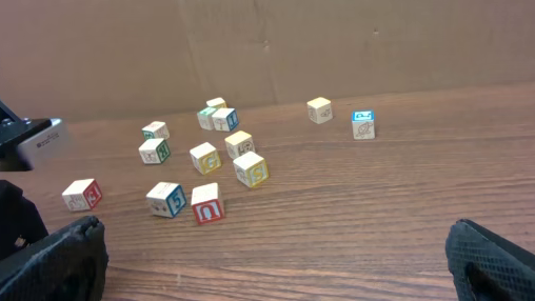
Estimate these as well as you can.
Operator: If the image were rotated by two quarter turns, would the blue-faced cube at column 363, row 116 sit on the left or right?
Robot: left
Operator: If a plate must go to the right of both the cream cube at column 251, row 168 and the blue-faced cube at column 363, row 116 in the image, which one must it go beside, the cream cube at column 251, row 168 or the blue-faced cube at column 363, row 116?
Robot: the blue-faced cube
